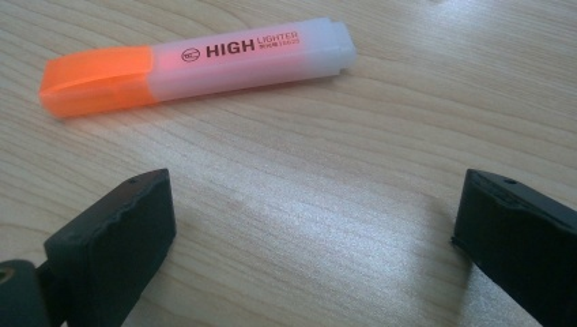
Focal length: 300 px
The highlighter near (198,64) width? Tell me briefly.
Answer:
Edge to edge, the highlighter near (198,64) spans 2.2 cm.
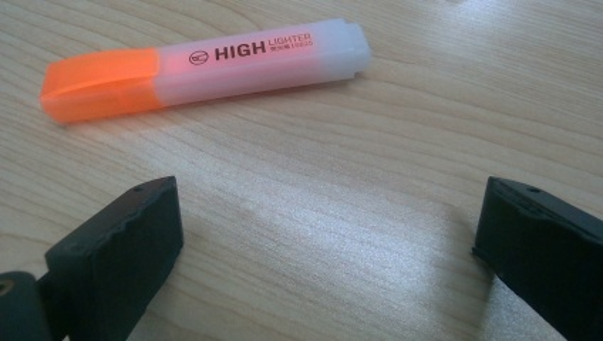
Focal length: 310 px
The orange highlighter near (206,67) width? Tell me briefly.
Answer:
Edge to edge, the orange highlighter near (206,67) spans 2.3 cm.
